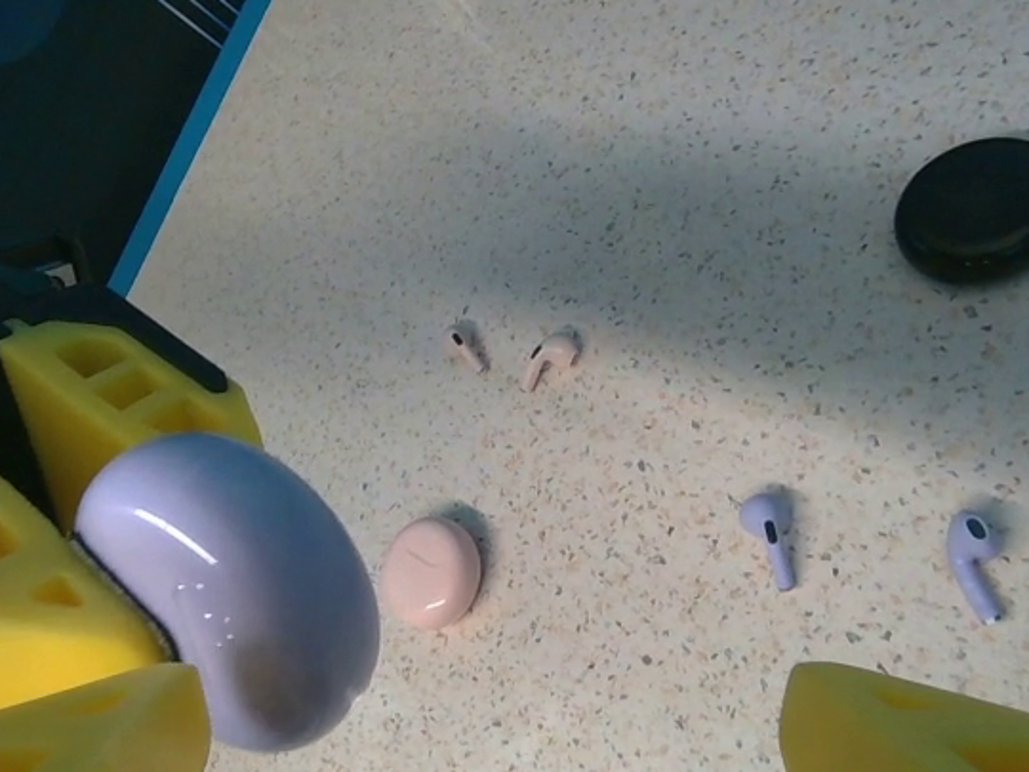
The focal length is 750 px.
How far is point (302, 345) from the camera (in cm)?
46.3
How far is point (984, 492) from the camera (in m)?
0.23
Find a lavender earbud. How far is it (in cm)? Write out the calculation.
Position in the image: (970, 540)
Opposite edges: (973, 513), (976, 614)
Size in the image = √((976 - 973)² + (614 - 513)²) = 101 px
Physical size ≈ 3.0 cm
Depth = focal length · physical size / size in the image = 750 · 3.0 / 101 = 22.3 cm
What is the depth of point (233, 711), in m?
0.10
